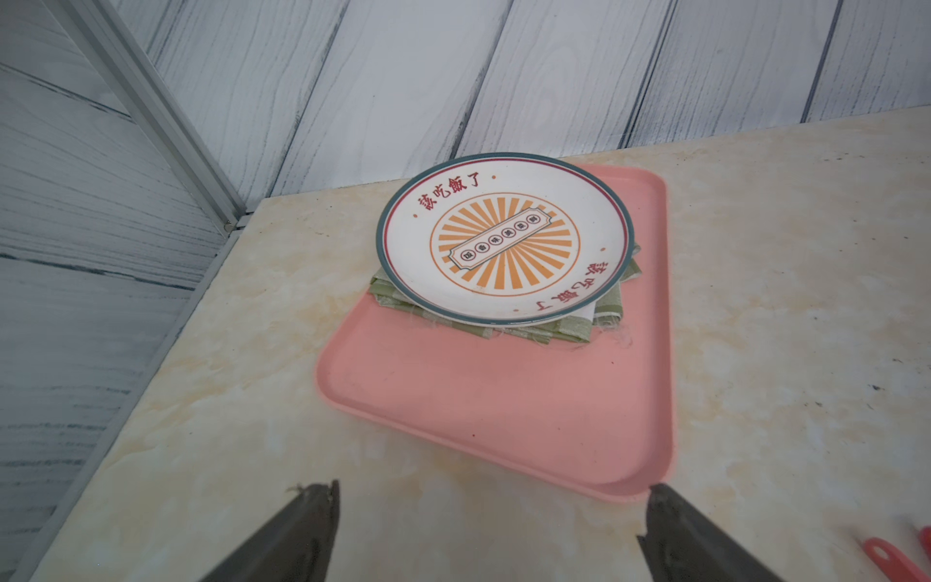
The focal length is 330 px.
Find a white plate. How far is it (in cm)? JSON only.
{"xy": [505, 241], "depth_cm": 26.9}
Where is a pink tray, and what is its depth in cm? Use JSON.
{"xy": [564, 411], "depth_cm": 19.1}
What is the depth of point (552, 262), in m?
0.25
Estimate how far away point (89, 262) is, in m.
0.28
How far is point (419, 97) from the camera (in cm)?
35.4
